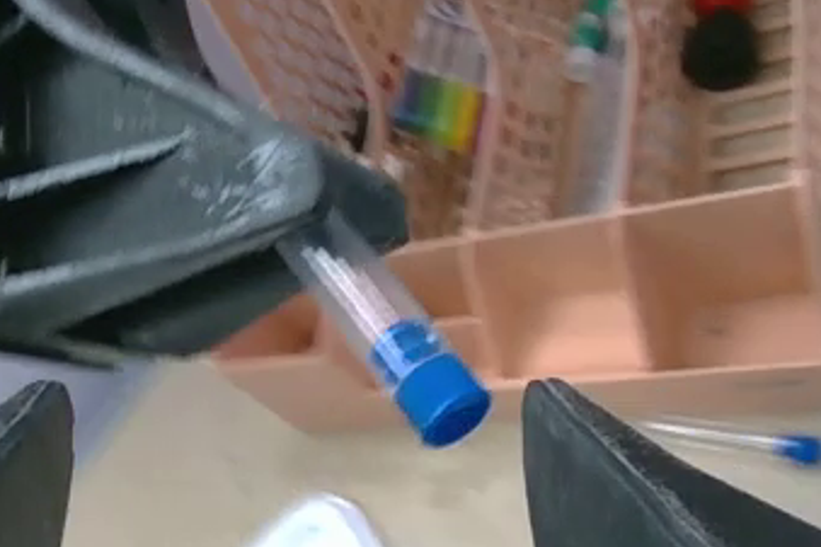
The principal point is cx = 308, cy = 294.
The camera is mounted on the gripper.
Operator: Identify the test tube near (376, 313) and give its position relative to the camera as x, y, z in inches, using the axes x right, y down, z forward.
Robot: (0.4, 0.1, 6.7)
